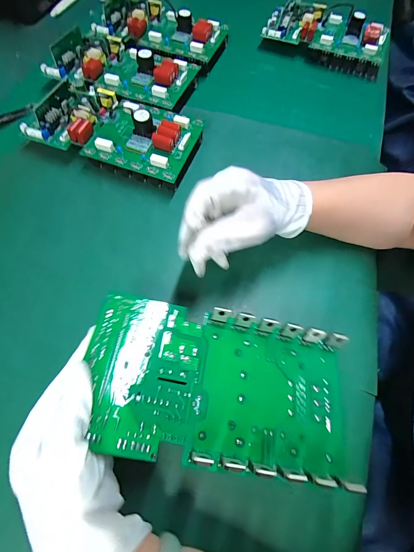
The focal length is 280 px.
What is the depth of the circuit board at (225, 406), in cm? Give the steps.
Opposite edges: (108, 298), (365, 492)
True size ~ 28.3 cm
Size in the image = sqrt((365 - 108)**2 + (492 - 298)**2) = 322 px
Distance from the camera = focal length * true size / size in the image = 280 * 28.3 / 322 = 24.6 cm
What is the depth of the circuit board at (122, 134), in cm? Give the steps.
Opposite edges: (37, 105), (193, 159)
True size ~ 23.4 cm
Size in the image = sqrt((193 - 37)**2 + (159 - 105)**2) = 165 px
Distance from the camera = focal length * true size / size in the image = 280 * 23.4 / 165 = 39.7 cm
